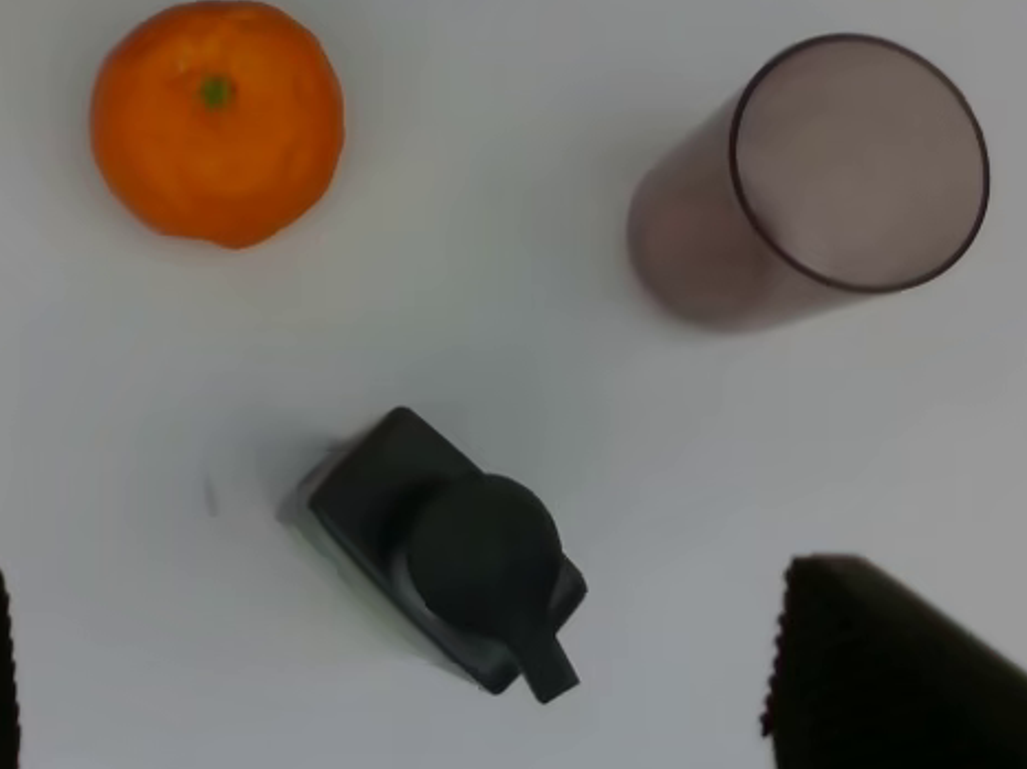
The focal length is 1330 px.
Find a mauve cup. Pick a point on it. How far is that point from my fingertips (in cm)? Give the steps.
Where the fingertips would meet: pixel (386, 609), depth ≈ 12.4 cm
Mauve cup: pixel (829, 188), depth ≈ 36.5 cm
Forward = object depth - fingertip depth = 36.5 - 12.4 = 24.1 cm
Right of the fingertips ≈ 12.7 cm
Down from the fingertips ≈ -5.6 cm
Straight-line distance = √(forward² + right² + down²) = √(24.1² + 12.7² + (-5.6)²) = 27.8 cm
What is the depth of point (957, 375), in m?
0.44
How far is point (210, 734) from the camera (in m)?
0.39
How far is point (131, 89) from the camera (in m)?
0.38
